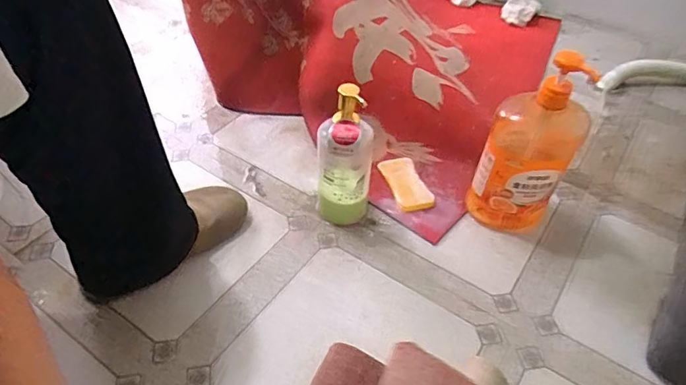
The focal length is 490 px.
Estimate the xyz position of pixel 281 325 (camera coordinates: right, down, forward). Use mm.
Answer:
(-75, 163, 602)

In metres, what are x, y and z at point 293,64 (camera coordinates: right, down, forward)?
(-0.092, -0.238, 0.917)

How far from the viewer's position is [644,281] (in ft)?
2.16

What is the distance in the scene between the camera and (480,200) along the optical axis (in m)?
0.71

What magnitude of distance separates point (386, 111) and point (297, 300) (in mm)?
377

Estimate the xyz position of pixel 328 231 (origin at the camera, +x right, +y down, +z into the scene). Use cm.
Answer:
(-2.2, 5.6, 71.5)

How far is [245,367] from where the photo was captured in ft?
1.87

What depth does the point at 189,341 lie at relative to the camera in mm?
589

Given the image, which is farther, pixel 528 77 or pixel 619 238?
pixel 528 77

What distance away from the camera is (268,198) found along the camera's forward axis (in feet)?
2.47

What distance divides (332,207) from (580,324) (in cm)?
37.3

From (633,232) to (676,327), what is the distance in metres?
0.25

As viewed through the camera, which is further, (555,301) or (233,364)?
(555,301)

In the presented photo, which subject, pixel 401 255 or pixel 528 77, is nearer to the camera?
pixel 401 255

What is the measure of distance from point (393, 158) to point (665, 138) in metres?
0.49

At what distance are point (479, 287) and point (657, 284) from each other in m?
0.24

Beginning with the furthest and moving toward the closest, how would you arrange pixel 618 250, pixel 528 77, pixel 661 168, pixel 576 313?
1. pixel 528 77
2. pixel 661 168
3. pixel 618 250
4. pixel 576 313

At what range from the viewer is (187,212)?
0.62 metres

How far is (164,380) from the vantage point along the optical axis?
556mm

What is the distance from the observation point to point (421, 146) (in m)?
0.83

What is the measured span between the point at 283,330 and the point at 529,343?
0.983 ft

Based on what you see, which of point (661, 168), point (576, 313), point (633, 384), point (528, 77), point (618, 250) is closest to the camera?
point (633, 384)

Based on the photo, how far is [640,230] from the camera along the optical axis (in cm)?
73.9
